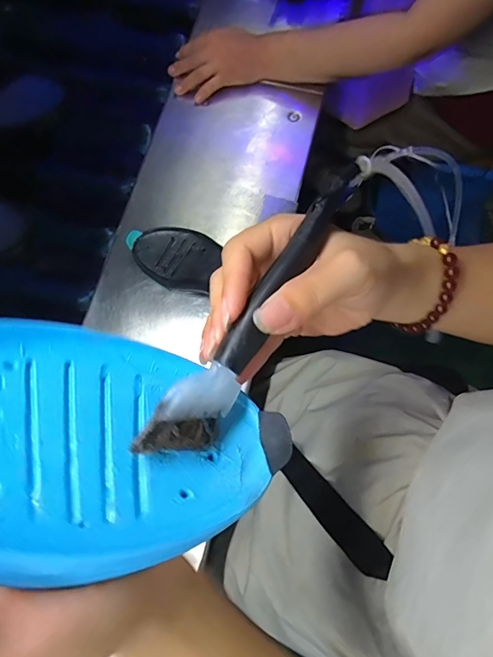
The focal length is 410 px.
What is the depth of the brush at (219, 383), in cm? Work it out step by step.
Edges: (352, 171), (161, 451)
True size across the view ≈ 16.3 cm
Apparent size = √((352 - 161)² + (451 - 171)²) = 339 px
Distance from the camera = focal length × true size / apparent size = 410 × 16.3 / 339 = 19.7 cm
